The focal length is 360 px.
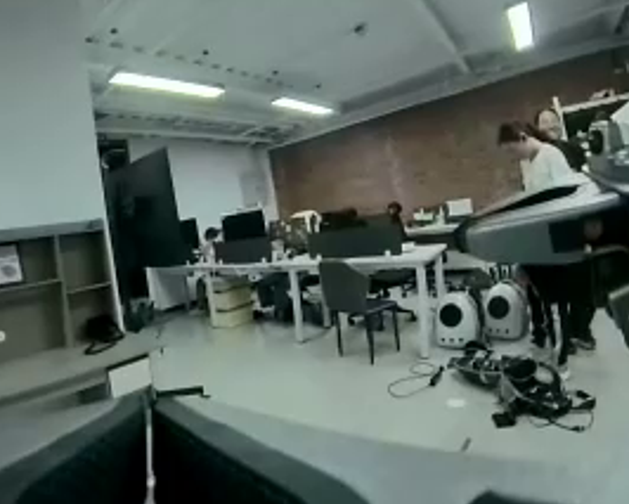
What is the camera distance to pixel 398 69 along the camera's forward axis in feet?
15.756

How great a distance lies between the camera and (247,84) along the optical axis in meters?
3.808

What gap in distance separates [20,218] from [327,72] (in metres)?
4.074

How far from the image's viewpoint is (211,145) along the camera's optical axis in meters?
4.808

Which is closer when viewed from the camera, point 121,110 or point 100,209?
point 100,209

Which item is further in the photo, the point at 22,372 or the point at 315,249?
the point at 315,249

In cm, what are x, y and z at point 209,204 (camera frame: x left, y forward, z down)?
(136.4, 464.2, -63.7)

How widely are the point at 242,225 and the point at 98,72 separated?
204.3 cm

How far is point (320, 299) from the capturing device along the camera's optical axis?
3893 mm

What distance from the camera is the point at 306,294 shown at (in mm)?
3960

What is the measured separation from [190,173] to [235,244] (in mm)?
1476

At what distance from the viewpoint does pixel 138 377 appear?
4.266ft

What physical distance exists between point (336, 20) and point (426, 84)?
8.069 ft

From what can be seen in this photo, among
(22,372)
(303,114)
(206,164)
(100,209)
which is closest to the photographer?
(22,372)

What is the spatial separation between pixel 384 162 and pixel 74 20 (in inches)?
188.59

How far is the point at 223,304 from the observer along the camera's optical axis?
3951 millimetres

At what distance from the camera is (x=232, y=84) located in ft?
11.803

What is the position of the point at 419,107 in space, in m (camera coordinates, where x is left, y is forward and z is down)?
(-1.616, 5.324, -2.013)

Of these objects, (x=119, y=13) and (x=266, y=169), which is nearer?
(x=119, y=13)

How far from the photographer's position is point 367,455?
79 millimetres

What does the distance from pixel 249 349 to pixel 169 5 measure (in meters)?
2.981

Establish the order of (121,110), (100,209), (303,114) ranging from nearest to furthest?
(100,209), (121,110), (303,114)

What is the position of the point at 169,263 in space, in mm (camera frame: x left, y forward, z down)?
(808, 1923, 76)
